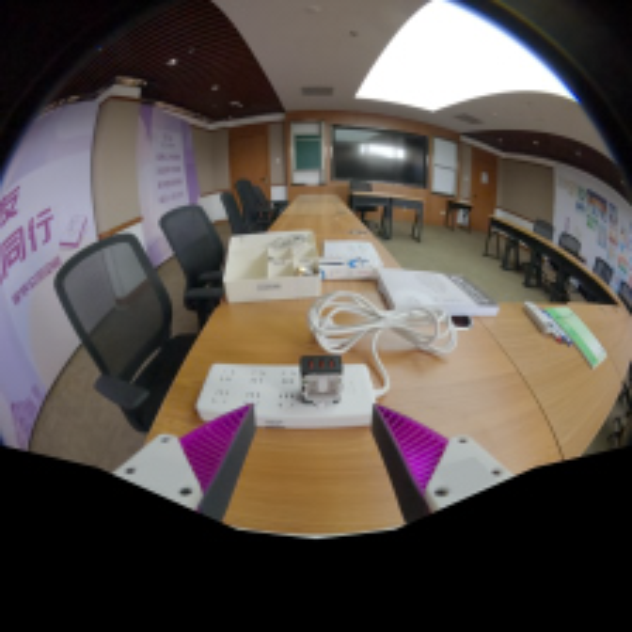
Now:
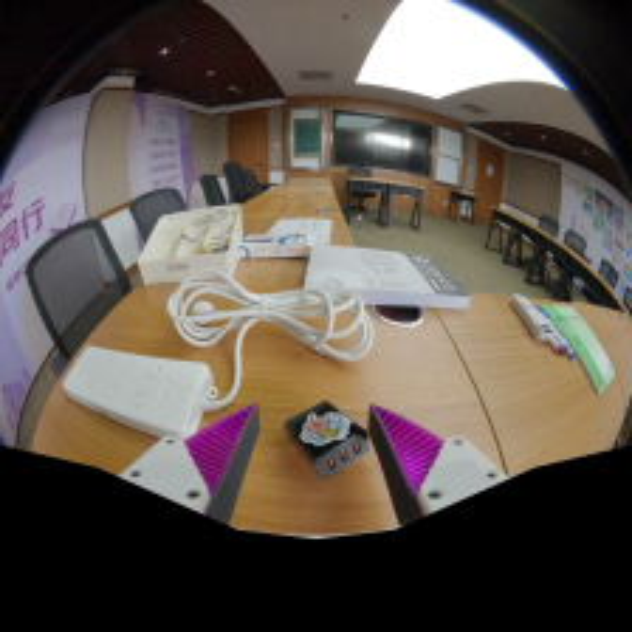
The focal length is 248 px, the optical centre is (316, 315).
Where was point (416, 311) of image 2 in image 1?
[466, 319]
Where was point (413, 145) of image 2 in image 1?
[410, 156]
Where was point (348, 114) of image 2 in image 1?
[346, 128]
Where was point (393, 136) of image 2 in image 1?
[390, 149]
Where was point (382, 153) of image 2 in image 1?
[380, 166]
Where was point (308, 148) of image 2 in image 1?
[309, 162]
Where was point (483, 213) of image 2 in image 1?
[479, 220]
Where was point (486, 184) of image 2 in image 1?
[481, 192]
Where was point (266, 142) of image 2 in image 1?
[267, 157]
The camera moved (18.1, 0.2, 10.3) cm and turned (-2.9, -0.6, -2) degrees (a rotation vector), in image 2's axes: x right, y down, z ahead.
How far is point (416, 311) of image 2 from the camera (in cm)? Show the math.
In image 1: (466, 319)
Lens distortion: too large to triangulate
Estimated depth ≈ 36.5 cm
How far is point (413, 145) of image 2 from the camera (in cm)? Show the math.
In image 1: (410, 156)
Lens distortion: too large to triangulate
Estimated depth ≈ 418.7 cm
